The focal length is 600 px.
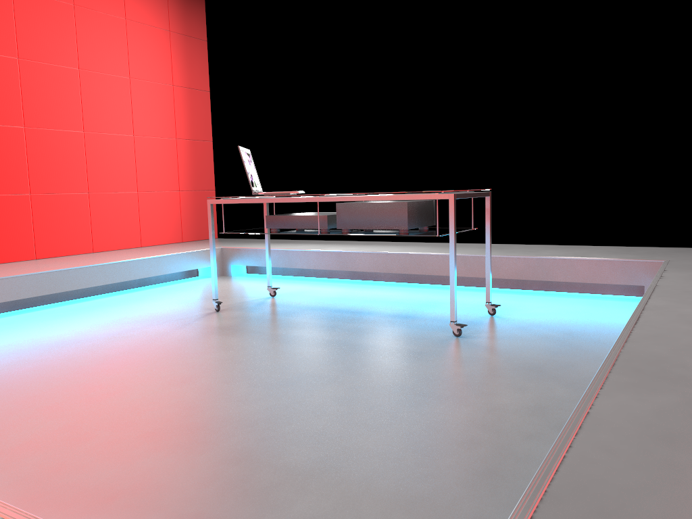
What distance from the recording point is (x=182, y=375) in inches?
92.9

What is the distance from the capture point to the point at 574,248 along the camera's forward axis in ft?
14.0

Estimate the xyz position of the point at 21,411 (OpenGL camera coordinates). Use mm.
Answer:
(-1084, -510, -2005)

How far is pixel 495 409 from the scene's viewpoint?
190 cm

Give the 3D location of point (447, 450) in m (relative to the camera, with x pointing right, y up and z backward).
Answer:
(0.27, -0.51, -1.61)

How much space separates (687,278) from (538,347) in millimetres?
820

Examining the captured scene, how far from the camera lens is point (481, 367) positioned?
235 centimetres

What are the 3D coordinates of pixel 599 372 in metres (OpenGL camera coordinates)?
(0.60, -0.27, -1.43)

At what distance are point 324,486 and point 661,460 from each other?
0.76 metres

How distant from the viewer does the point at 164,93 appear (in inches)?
221

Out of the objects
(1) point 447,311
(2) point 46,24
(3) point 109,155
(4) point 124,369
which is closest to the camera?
(4) point 124,369

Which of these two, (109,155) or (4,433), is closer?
(4,433)

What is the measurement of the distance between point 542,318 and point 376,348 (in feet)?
3.40

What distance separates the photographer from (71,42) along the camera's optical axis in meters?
4.79

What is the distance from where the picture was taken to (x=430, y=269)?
4.20 m

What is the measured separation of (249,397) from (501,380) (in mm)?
906

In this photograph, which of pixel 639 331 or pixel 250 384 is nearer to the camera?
pixel 639 331

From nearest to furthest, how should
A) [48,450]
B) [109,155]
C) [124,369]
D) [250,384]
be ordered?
[48,450] < [250,384] < [124,369] < [109,155]

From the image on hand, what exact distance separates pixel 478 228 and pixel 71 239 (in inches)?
129

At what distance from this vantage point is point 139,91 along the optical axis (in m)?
5.37

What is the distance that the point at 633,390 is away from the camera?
1.31 metres

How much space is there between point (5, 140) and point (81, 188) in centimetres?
69
